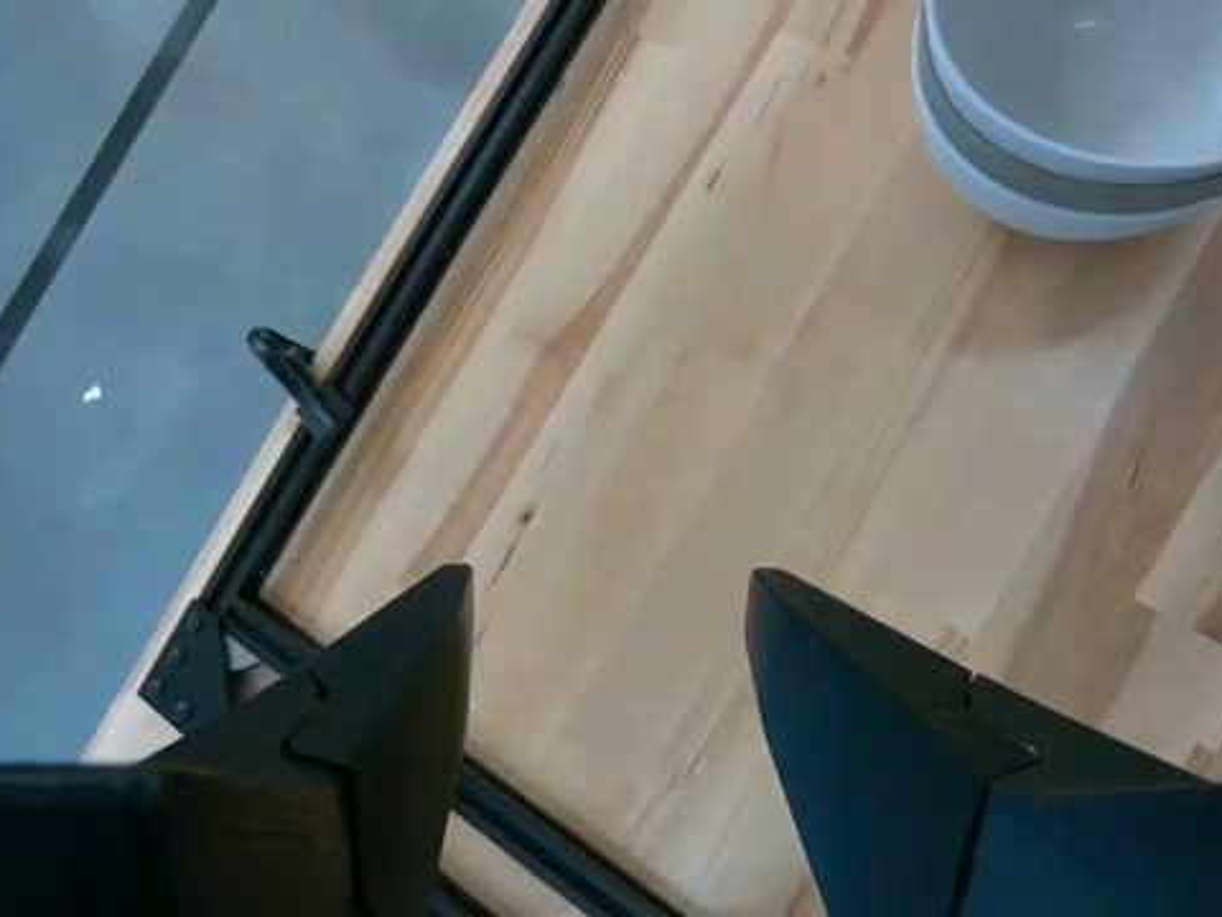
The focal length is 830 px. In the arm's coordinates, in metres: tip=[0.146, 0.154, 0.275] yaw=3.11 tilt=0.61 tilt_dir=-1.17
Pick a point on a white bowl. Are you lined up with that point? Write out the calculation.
White bowl: at (1131, 90)
Where the gripper would land if it went straight down: (754, 624)
Offset right in the image ≈ 0.169 m
Offset up in the image ≈ 0.218 m
Image right, in the arm's axes = (cos(yaw), sin(yaw)) = (cos(3.11), sin(3.11)) = (-1.000, 0.032)
Image up, in the arm's axes = (-sin(yaw), cos(yaw)) = (-0.032, -1.000)
Move = offset right * image right + offset up * image up = 0.169 * (-1.000, 0.032) + 0.218 * (-0.032, -1.000) = (-0.176, -0.213) m
Goal = tip + move = (0.146, 0.154) + (-0.176, -0.213) = (-0.030, -0.059) m
Length of the move = sqrt((-0.176)^2 + (-0.213)^2) = 0.276 m
Lined up (within 0.02 m)? 0.276 >= 0.02, so no
